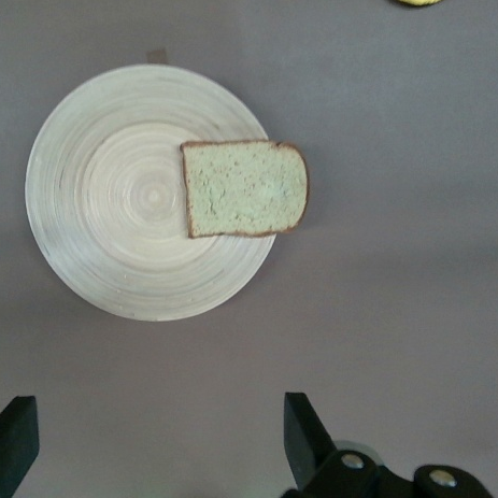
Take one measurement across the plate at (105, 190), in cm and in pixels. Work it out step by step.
Physical span ≈ 30.2 cm
Endpoints: (138, 66), (157, 320)
Span in the image = √((157 - 138)² + (320 - 66)²) = 255 px
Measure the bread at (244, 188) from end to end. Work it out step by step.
Physical span ≈ 14.0 cm
Endpoints: (186, 190), (308, 186)
Span in the image = √((308 - 186)² + (190 - 186)²) = 122 px
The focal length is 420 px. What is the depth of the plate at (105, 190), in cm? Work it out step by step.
Depth = focal length · physical span / span in the image = 420 · 30.2 / 255 = 49.7 cm
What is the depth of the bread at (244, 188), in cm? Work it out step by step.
Depth = focal length · physical span / span in the image = 420 · 14.0 / 122 = 48.2 cm
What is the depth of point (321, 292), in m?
0.553
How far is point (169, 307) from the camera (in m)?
0.527
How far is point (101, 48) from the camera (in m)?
0.488
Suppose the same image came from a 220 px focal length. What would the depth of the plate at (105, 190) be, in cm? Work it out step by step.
Depth = focal length · physical span / span in the image = 220 · 30.2 / 255 = 26.1 cm
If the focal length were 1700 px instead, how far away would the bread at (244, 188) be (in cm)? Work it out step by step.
Depth = focal length · physical span / span in the image = 1700 · 14.0 / 122 = 195.1 cm
